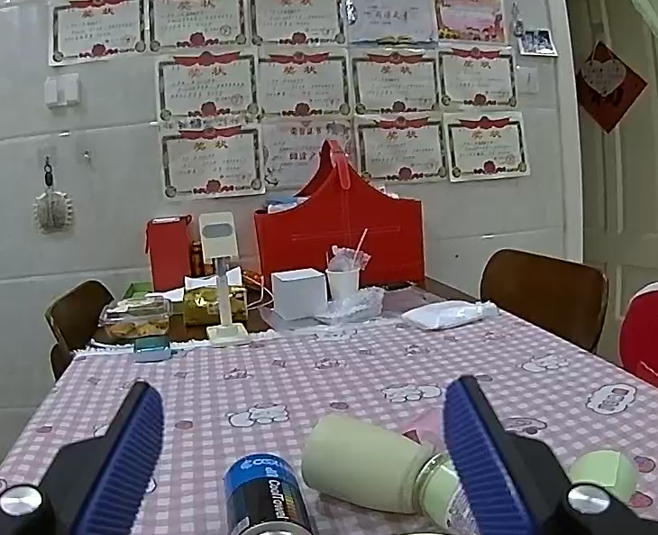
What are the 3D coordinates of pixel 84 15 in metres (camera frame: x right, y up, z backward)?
(-0.676, 0.698, -1.326)

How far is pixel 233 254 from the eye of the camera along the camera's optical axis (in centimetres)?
100.1

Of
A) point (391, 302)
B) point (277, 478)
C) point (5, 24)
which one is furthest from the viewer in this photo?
point (5, 24)

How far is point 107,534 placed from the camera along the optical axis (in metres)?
0.079

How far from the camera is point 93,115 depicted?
1.381 metres

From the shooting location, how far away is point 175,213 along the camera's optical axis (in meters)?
1.474

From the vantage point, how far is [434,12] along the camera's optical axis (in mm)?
1535

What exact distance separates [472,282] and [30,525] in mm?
1701

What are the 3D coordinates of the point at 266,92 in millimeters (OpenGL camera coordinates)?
(-170, 481, -1474)

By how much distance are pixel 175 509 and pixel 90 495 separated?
1.524 ft

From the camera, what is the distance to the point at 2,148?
1.335 meters

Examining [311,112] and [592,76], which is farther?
[592,76]

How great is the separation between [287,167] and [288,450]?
1037 millimetres

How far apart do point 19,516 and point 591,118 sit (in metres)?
2.734

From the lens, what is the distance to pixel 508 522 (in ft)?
0.269

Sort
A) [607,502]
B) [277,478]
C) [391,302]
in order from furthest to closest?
[391,302], [277,478], [607,502]

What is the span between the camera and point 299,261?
4.447ft

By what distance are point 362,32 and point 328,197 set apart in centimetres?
54.2

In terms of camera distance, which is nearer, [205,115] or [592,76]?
[205,115]

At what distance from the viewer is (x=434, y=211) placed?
163.1 cm

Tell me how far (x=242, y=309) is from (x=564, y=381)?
25.95 inches

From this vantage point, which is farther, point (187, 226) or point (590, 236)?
point (590, 236)

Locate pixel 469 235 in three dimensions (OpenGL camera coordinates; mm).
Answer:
(430, 95, -1669)
